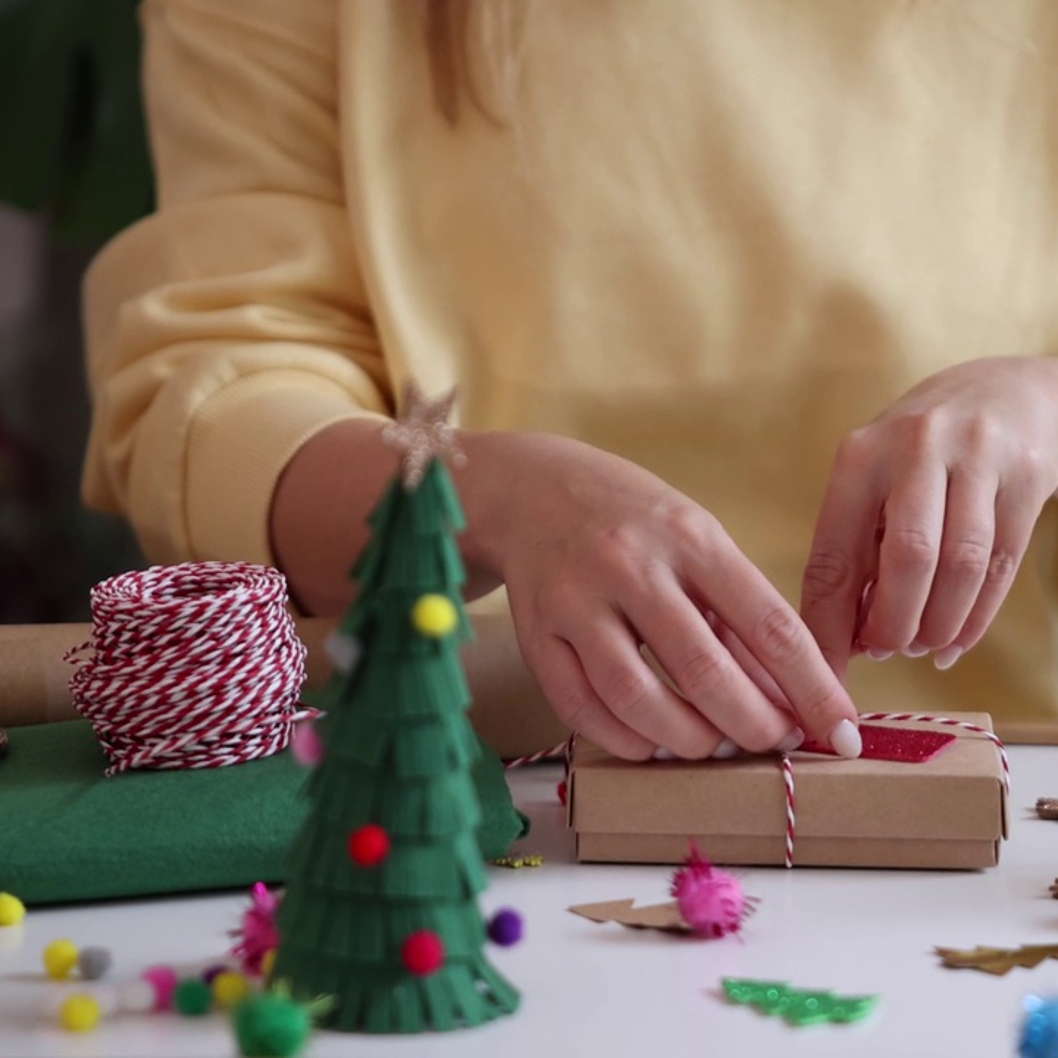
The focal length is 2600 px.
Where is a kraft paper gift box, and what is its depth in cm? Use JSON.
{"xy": [828, 808], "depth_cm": 83.9}
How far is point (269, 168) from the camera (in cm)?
118.1
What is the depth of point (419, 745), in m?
0.705
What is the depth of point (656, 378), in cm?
114.7
